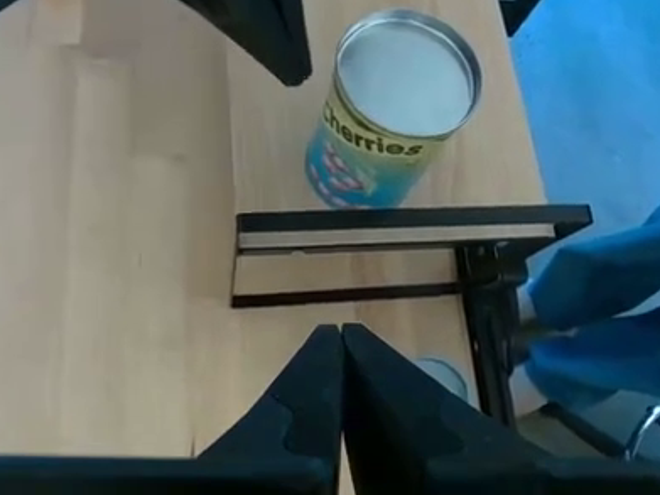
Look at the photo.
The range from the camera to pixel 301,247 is 30.3 cm.
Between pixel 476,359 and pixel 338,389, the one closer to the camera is pixel 338,389.
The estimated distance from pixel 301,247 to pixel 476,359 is 24.0 cm.
